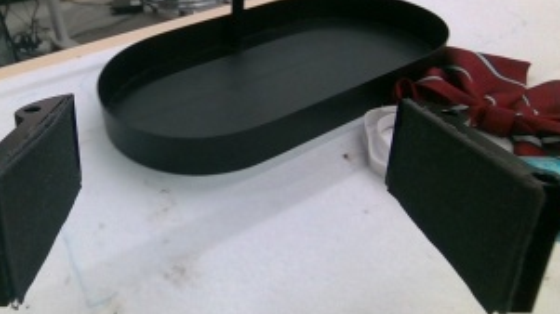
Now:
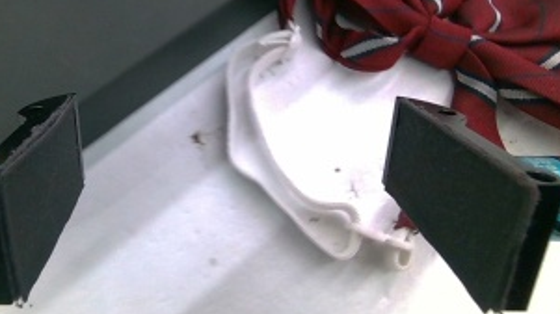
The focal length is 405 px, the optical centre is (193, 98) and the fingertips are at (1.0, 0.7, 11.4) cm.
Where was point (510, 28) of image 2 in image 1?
[544, 114]
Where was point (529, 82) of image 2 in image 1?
out of view
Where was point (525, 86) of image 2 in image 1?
[559, 132]
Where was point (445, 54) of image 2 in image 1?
[501, 122]
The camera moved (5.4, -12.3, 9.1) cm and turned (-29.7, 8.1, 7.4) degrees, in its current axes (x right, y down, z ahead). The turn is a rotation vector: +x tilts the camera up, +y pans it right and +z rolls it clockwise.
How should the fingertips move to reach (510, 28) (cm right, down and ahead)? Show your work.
Match in image 1: (544, 114)
Lens distortion: small
Without the rotation = (544, 114) rotated by (29.7, -8.1, -7.4) degrees = (481, -148)
Disparity in y = -148 - 28 = -176 px
Pixels from centre = -148 - 98 = -246 px
Depth = (focal length * move down - pixels from centre * move ahead) / disparity = (405 * (-12.3) - (-246) * 9.1) / (-176) = (-4981.5 - (-2238.6)) / (-176) = -2742.9 / (-176) = 15.6 cm
Right of the camera = (x - centre x) * depth / focal length = (510 - 193) * 15.6 / 405 = 12.2 cm
Down from the camera = (y - centre y) * depth / focal length = (28 - 98) * 15.6 / 405 = -2.7 cm
Offset = (right, down, depth) - fingertips = (12.2, -2.7, 15.6) - (1.0, 0.7, 11.4) = (11.2, -3.4, 4.2) cm
Between the fingers? no
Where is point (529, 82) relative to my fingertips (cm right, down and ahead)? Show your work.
Match in image 1: out of view, so can't triangulate
Depth by eye: about 13.6 cm
Right of the camera = (x - centre x) * depth / focal length = (529 - 193) * 13.6 / 405 = 11.3 cm
Down from the camera = (y - centre y) * depth / focal length = (82 - 98) * 13.6 / 405 = -0.5 cm
Offset = (right, down, depth) - fingertips = (11.3, -0.5, 13.6) - (1.0, 0.7, 11.4) = (10.3, -1.2, 2.2) cm
Between the fingers? no
